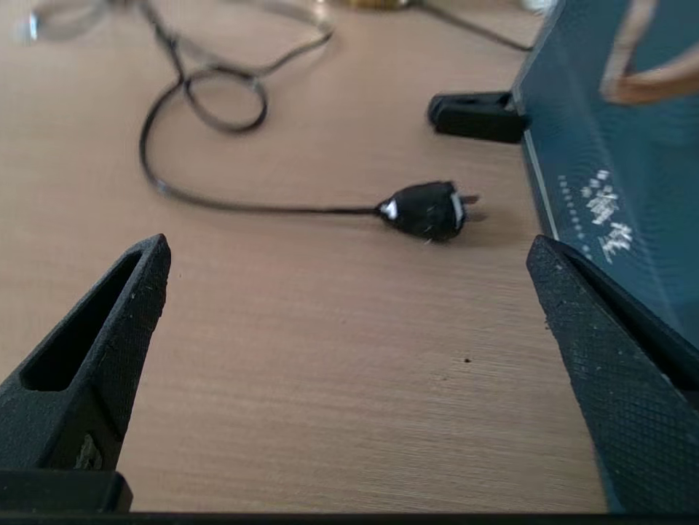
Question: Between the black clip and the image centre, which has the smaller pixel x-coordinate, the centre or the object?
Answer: the centre

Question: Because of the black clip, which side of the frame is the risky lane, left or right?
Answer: right

